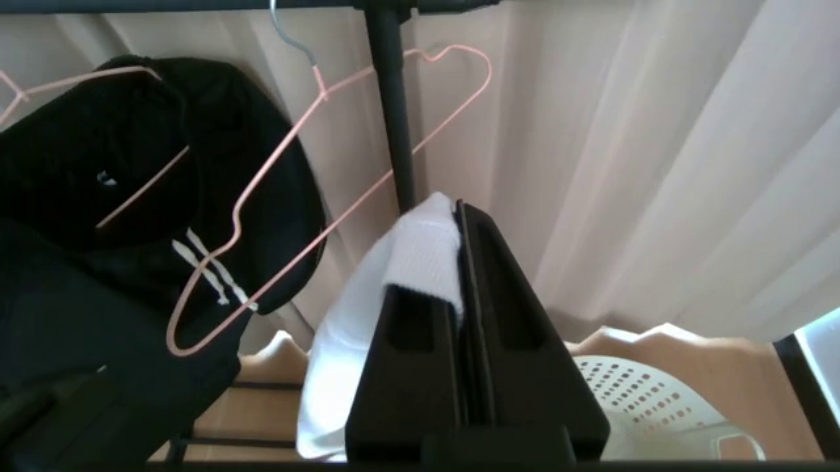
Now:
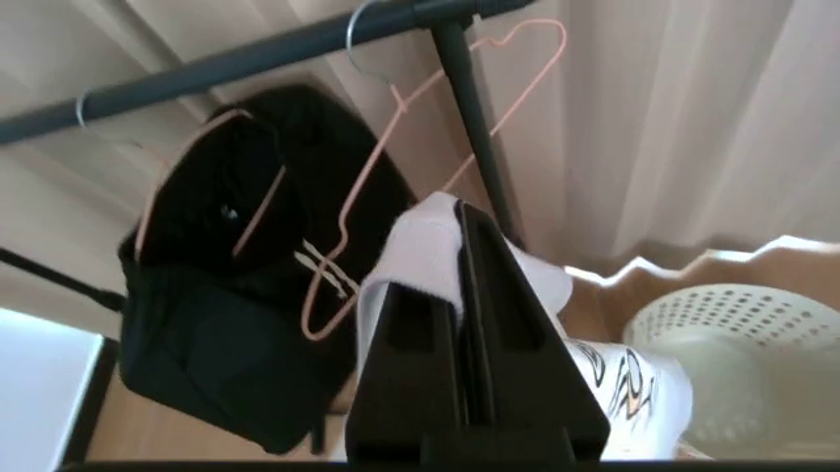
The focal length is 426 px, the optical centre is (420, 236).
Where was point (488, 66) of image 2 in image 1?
[429, 96]
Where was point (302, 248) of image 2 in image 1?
[184, 238]
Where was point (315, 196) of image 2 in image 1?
[216, 184]
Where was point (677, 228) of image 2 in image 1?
[581, 300]
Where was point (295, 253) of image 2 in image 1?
[174, 242]
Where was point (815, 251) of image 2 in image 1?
[691, 342]
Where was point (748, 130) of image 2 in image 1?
[651, 216]
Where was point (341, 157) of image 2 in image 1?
[258, 152]
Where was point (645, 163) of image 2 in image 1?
[559, 228]
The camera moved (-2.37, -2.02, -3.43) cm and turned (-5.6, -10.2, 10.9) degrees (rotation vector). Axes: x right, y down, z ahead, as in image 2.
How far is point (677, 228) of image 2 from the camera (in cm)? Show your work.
Match in image 1: (581, 300)
Lens distortion: small
With the camera's turn undone = (581, 300) rotated by (5.6, 10.2, -10.9) degrees = (679, 220)
Parallax in y = 220 - 228 = -8 px, too small to triangulate
Depth by eye ≈ 104.3 cm
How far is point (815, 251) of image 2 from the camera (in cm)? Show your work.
Match in image 1: (691, 342)
Lens distortion: small
With the camera's turn undone = (691, 342) rotated by (5.6, 10.2, -10.9) degrees = (821, 244)
Parallax in y = 244 - 251 = -7 px, too small to triangulate
Depth by eye ≈ 117.0 cm
